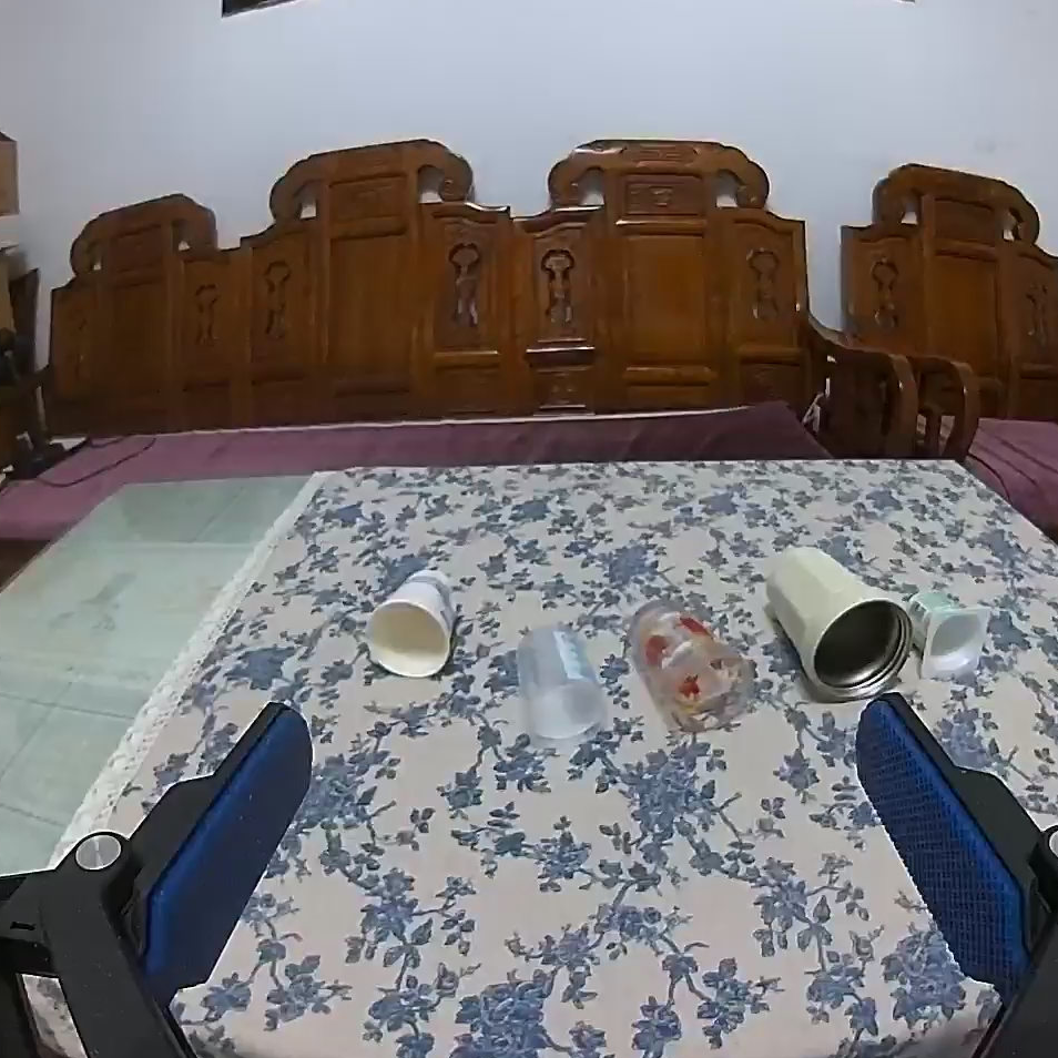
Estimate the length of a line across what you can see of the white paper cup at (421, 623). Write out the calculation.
Physical size ≈ 6.7 cm
Endpoints: (372, 614), (452, 629)
Apparent size = sqrt((452 - 372)^2 + (629 - 614)^2) = 81 px
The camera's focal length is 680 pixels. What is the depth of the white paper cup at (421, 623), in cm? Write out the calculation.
Distance = focal length * physical size / apparent size = 680 * 6.7 / 81 = 56.2 cm
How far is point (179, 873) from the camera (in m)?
0.062
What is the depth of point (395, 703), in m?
0.512
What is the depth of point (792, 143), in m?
1.449
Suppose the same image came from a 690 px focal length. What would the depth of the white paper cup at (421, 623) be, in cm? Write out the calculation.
Distance = focal length * physical size / apparent size = 690 * 6.7 / 81 = 57.1 cm
